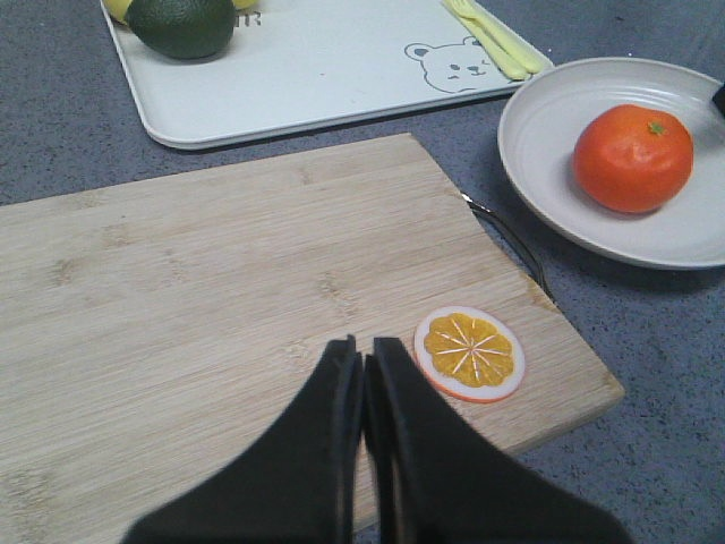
the orange at (469, 354) span across = 6 cm.
